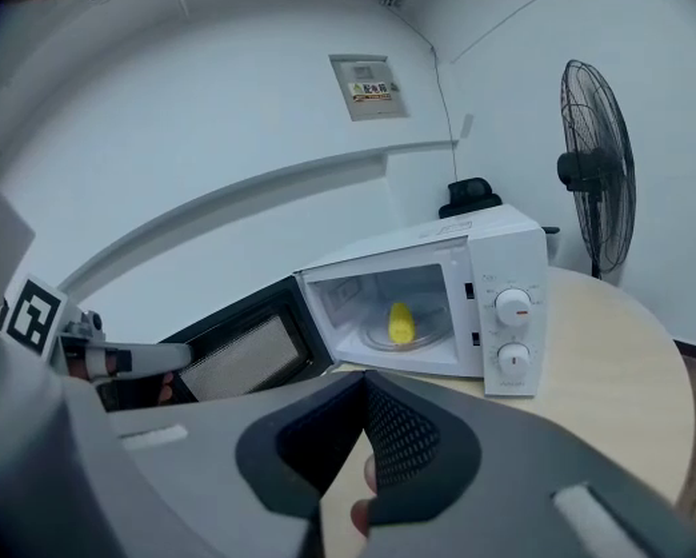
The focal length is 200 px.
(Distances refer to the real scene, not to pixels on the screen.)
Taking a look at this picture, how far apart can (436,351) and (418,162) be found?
132.5 cm

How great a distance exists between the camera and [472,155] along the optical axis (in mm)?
1172

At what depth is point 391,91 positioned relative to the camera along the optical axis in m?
1.06

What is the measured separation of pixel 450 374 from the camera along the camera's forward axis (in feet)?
1.00

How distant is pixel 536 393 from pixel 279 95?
1575 millimetres

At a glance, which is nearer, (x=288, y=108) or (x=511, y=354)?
(x=511, y=354)

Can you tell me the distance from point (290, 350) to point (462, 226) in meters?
0.41

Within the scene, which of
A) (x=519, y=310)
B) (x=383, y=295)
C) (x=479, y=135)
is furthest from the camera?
(x=479, y=135)

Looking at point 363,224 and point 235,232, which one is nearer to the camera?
point 235,232

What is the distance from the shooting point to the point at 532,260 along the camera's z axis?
15.3 cm

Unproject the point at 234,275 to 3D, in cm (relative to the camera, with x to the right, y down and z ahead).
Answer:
(-68.8, -1.8, 114.3)

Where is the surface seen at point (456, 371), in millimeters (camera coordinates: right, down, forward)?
(182, 160, 295)

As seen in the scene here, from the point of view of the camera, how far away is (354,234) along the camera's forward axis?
1.29 meters

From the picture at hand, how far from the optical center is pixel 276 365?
40.0 cm

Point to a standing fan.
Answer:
(595, 166)

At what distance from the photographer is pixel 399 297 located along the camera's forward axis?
0.61m

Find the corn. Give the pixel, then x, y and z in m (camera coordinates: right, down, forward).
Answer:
[399,325], at (0.097, 0.088, 0.369)

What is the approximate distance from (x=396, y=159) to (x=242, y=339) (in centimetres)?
133.2

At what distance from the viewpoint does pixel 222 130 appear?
865 mm
